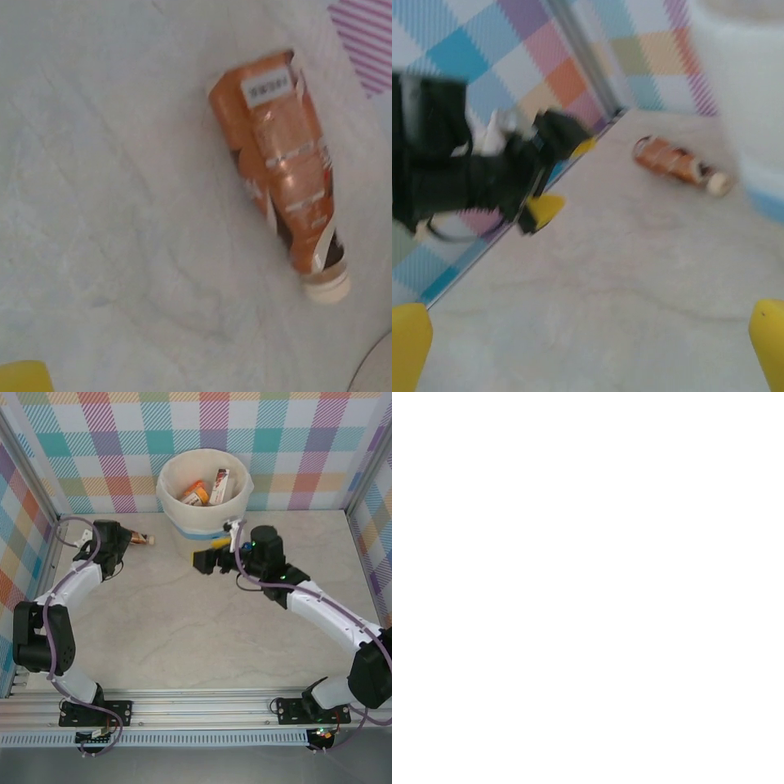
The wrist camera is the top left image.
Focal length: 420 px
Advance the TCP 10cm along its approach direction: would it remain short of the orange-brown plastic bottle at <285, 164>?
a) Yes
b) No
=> a
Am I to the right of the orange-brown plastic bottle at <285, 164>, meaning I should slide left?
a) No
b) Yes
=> a
